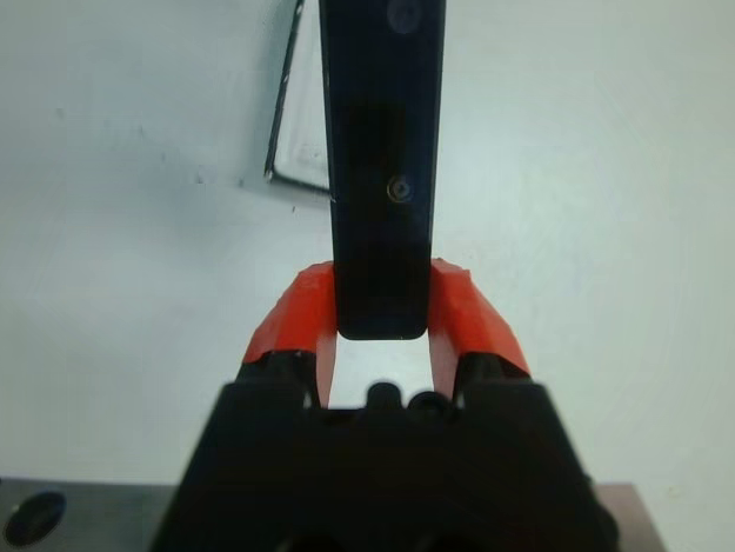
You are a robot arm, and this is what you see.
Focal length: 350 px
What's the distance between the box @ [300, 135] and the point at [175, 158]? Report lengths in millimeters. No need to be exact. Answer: ~62 mm.
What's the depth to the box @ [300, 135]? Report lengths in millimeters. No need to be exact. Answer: ~186 mm.
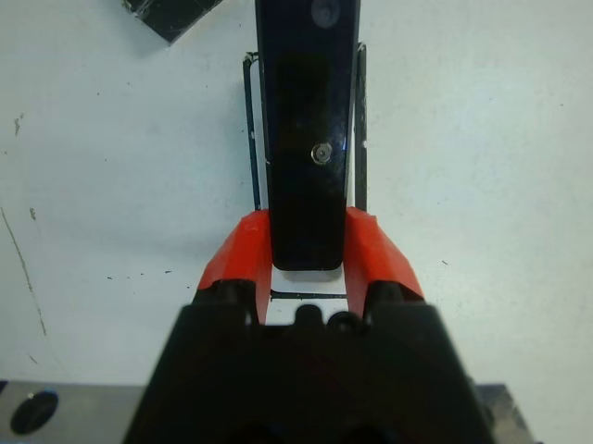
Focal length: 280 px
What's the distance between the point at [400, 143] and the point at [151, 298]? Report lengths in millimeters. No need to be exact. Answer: ~158 mm.
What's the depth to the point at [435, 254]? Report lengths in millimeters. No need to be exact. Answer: ~142 mm.
